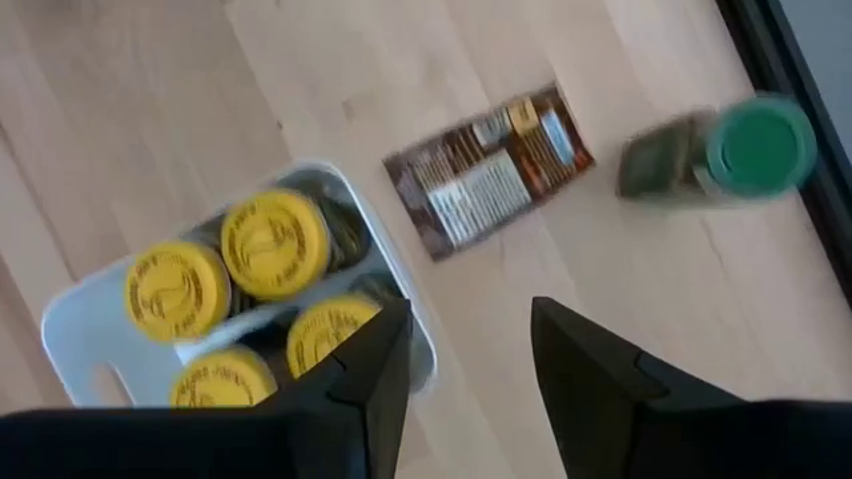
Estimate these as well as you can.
**Question:** If the camera's view of one object were obstructed by the other after lining them up, which would be doing the obstructing, the flat brown packet near x=491, y=169 or the green-lidded jar near x=726, y=153?
**Answer:** the green-lidded jar

**Question:** Suppose I rotate this shot 90° counterclockwise to make it portrait. Will the flat brown packet near x=491, y=169 sit higher or lower in the frame than the green-lidded jar near x=726, y=153?
**Answer:** lower

**Question:** Which direction should the flat brown packet near x=491, y=169 be pushed, away from the camera or toward the camera, so it ends up the same distance from the lens as the green-lidded jar near x=726, y=153?
**Answer:** toward the camera

**Question:** To place a cup beside the flat brown packet near x=491, y=169 on the side away from the green-lidded jar near x=726, y=153, should it go right or left of the flat brown packet near x=491, y=169 in the image?
**Answer:** left

